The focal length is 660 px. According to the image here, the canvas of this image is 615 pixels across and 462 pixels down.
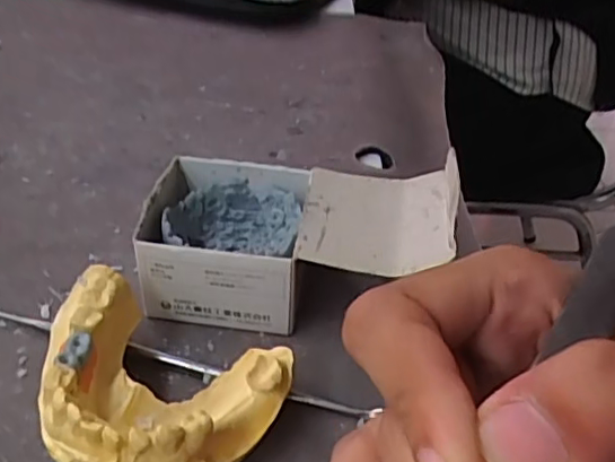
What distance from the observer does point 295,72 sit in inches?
15.52

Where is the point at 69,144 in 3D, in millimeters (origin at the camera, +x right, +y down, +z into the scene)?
(-116, -42, 319)

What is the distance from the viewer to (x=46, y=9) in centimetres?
45.0

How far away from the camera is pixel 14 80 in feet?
1.22

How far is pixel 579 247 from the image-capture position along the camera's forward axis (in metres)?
1.01

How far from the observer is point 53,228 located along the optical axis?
27.1 centimetres

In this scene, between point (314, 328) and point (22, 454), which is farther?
point (314, 328)

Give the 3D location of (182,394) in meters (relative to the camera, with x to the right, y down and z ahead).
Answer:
(-0.041, 0.053, 0.214)

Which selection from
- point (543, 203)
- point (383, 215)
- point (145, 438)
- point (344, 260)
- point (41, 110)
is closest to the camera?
point (145, 438)

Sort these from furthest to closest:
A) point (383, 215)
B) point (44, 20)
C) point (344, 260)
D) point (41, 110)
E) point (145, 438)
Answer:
1. point (44, 20)
2. point (41, 110)
3. point (383, 215)
4. point (344, 260)
5. point (145, 438)

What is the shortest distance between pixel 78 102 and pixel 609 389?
31.2cm

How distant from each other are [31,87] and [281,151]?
0.15 m

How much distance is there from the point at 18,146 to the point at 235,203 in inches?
5.02

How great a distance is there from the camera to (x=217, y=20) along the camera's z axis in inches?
17.37

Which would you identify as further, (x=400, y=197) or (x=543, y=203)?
(x=543, y=203)

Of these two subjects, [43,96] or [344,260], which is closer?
[344,260]

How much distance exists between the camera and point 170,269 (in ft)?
0.72

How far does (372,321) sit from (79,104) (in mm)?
270

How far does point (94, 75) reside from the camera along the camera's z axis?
0.38 m

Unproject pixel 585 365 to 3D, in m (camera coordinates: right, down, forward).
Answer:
(0.046, 0.022, 0.111)

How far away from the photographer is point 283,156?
32.5 centimetres

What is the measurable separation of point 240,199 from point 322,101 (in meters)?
0.13

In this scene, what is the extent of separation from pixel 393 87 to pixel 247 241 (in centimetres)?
20.0
